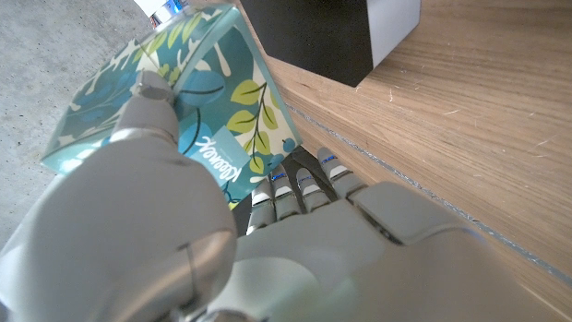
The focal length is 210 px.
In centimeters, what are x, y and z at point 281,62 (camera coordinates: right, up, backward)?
(-1.0, 20.7, -47.7)

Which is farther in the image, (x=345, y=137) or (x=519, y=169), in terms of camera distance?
(x=345, y=137)

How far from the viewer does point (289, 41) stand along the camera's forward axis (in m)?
0.218

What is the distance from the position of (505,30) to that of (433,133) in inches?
4.99

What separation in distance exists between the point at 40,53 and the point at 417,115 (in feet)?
3.376

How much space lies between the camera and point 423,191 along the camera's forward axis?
366mm

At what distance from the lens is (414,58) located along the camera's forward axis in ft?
0.700

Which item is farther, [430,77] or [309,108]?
[309,108]

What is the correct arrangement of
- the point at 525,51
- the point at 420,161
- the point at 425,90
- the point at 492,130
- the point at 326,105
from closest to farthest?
the point at 525,51 → the point at 492,130 → the point at 425,90 → the point at 420,161 → the point at 326,105

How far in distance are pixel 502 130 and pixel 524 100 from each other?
36 mm

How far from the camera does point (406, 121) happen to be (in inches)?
11.12

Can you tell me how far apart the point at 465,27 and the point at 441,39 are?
1.9 centimetres

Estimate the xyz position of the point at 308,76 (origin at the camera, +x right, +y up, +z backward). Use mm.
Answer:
(45, 156, -418)

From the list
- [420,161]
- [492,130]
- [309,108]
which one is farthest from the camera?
[309,108]

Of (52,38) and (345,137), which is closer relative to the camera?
(345,137)

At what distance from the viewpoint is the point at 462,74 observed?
18.8cm

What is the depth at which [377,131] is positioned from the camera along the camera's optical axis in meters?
0.352

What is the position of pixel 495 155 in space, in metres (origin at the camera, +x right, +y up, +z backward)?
(0.214, 0.005, -0.213)

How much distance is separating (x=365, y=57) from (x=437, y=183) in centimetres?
24.9

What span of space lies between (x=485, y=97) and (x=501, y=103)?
1.2 centimetres

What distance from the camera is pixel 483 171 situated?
0.776 ft

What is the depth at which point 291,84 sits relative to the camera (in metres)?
0.521

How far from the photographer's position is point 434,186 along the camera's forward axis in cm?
33.1
